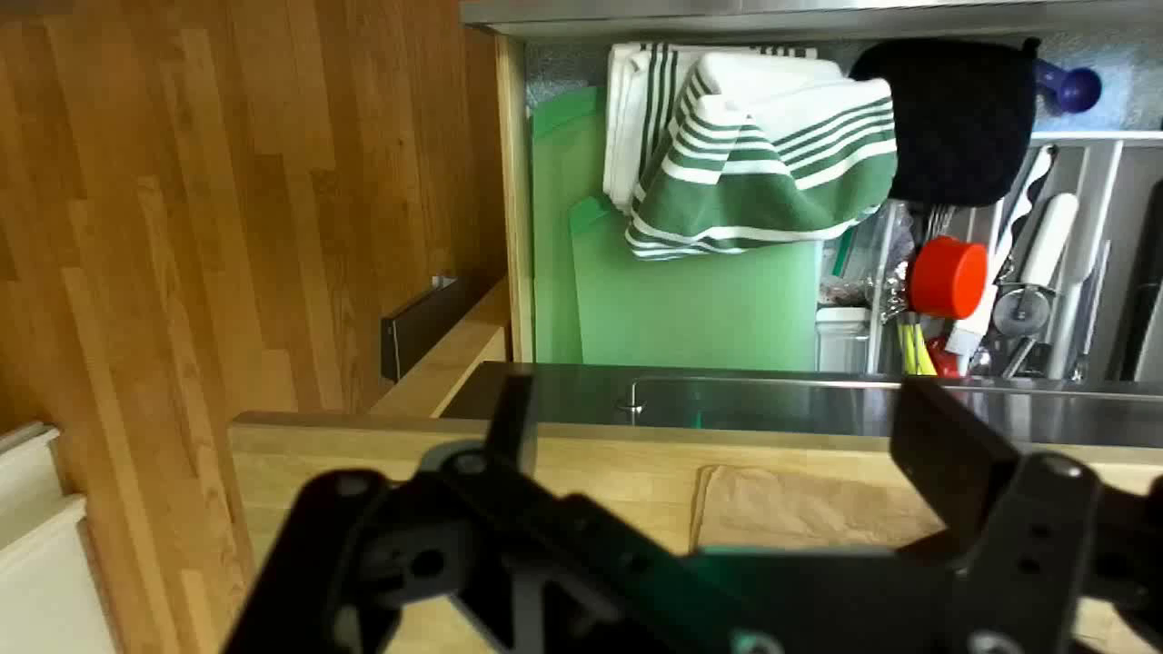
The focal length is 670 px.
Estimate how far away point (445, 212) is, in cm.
137.7
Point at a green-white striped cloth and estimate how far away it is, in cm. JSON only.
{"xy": [769, 171], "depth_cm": 65.5}
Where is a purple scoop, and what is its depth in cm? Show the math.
Pixel: (1076, 84)
Opposite edges: (1037, 83), (1101, 94)
Apparent size = √((1101 - 1037)² + (94 - 83)²) = 65 px
Actual size ≈ 6.8 cm
Distance from the camera = focal length × actual size / apparent size = 670 × 6.8 / 65 = 70.1 cm
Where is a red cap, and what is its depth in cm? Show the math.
Pixel: (947, 280)
Opposite edges: (939, 316), (957, 239)
Apparent size = √((957 - 939)² + (316 - 239)²) = 79 px
Actual size ≈ 8.7 cm
Distance from the camera = focal length × actual size / apparent size = 670 × 8.7 / 79 = 73.8 cm
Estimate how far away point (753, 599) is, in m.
0.09
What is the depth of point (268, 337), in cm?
152.2
